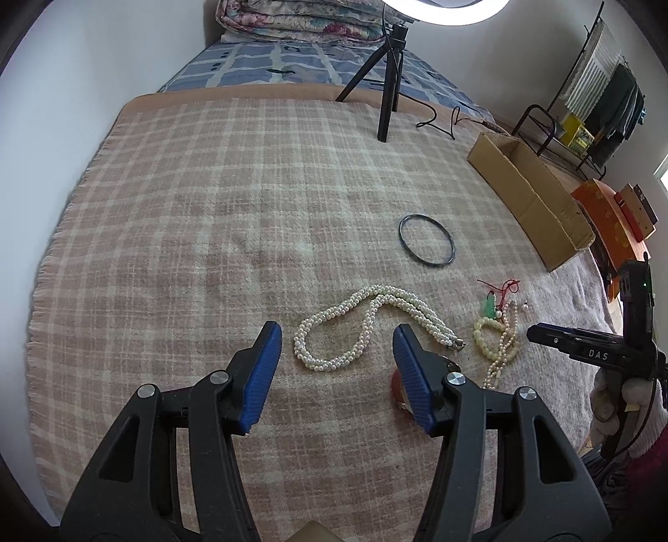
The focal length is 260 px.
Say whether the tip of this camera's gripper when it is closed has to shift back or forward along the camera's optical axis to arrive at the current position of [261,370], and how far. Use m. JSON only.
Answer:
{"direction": "back", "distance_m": 0.048}

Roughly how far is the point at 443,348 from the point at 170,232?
28.2 centimetres

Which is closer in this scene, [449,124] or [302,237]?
[302,237]

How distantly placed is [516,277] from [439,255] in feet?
0.41

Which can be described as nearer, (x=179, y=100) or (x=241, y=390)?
(x=241, y=390)

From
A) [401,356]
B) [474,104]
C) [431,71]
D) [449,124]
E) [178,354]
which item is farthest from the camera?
[431,71]

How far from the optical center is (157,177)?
0.25 metres

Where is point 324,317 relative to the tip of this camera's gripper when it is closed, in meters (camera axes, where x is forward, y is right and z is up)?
(0.073, -0.008, -0.009)

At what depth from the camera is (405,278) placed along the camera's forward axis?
0.789 feet

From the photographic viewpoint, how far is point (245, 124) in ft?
1.06

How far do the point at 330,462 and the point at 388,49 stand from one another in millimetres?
507

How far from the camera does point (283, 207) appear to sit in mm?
256

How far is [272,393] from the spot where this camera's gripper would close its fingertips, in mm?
85

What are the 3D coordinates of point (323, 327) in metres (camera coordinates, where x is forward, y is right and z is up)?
(0.204, -0.009, -0.052)

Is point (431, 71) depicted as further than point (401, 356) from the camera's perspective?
Yes

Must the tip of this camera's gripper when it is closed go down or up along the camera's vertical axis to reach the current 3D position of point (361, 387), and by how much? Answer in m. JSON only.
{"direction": "down", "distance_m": 0.063}

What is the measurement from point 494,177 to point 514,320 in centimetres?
24.3

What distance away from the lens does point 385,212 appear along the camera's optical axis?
0.28 m

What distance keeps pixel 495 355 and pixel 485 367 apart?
18 mm

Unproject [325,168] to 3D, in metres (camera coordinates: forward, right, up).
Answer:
(0.299, -0.012, 0.116)

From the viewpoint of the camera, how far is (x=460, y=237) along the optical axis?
28.5cm

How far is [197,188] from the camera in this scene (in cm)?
24.8

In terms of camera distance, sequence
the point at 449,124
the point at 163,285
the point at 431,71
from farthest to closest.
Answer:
the point at 431,71
the point at 449,124
the point at 163,285

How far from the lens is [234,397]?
0.07 meters

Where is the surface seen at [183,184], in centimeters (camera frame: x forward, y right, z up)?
(24.7, -17.3, 9.0)

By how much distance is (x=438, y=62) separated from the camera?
1235 millimetres

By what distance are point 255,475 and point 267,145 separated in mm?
356
